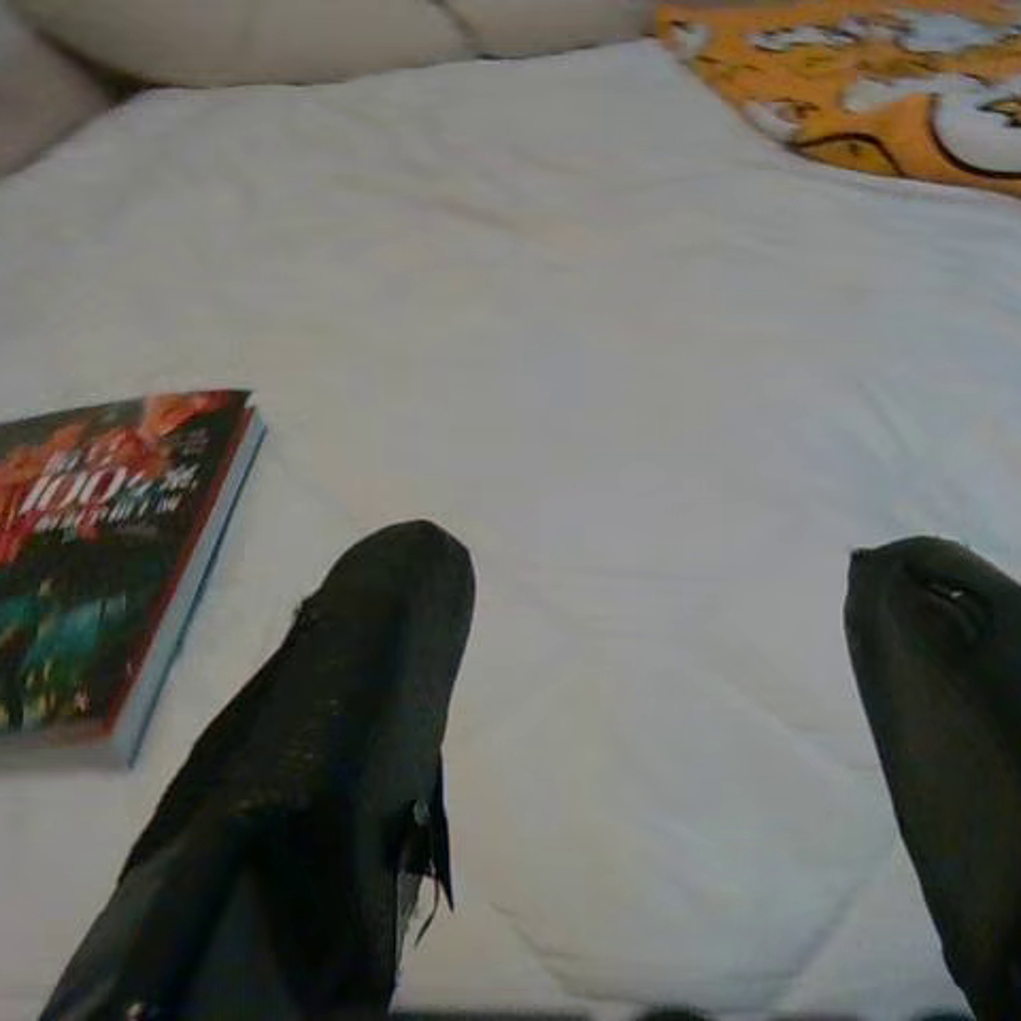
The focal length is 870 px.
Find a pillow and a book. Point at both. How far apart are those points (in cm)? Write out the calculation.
Pillow: pixel (190, 32), depth ~ 102.5 cm
Book: pixel (62, 541), depth ~ 35.7 cm
Offset in the image plane ~ 64.4 cm
Depth offset = 102.5 - 35.7 = 66.8 cm
Distance = sqrt(offset in the image plane**2 + depth offset**2) = sqrt(64.4**2 + 66.8**2) = 92.8 cm
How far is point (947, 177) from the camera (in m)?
0.65
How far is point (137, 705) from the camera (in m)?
0.30
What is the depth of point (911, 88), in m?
0.82
